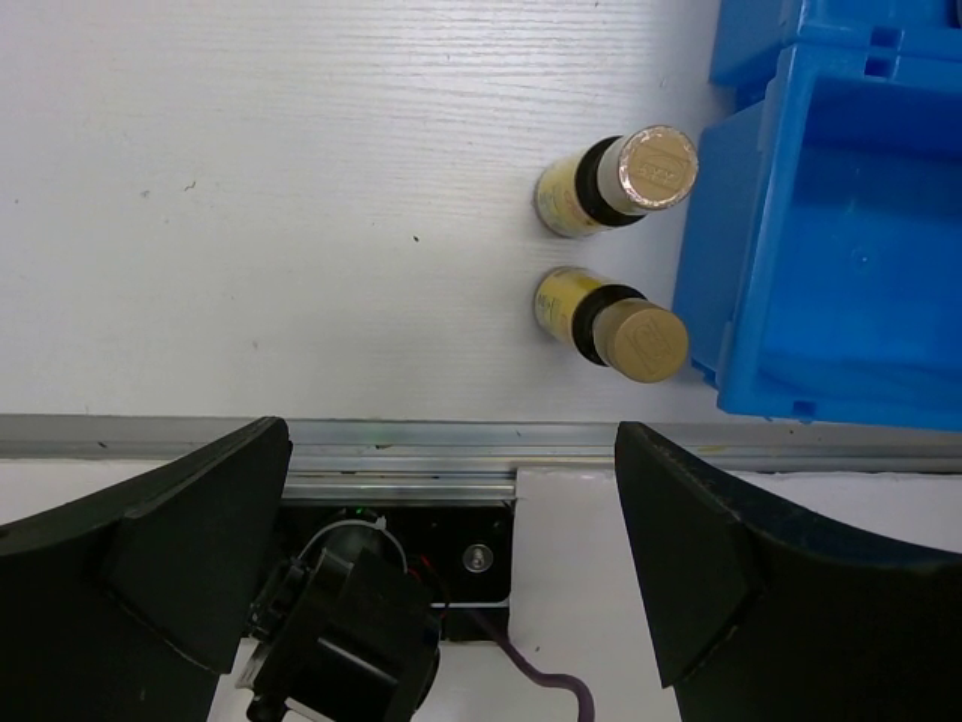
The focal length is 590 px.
Q1. how far till the fingertips are even with the cylinder at (595, 315)
Report lengths in centimetres.
A1. ~8.6 cm.

Q2. Left of the end effector or right of it, where's the cylinder at (595, 315)?
A2. Right.

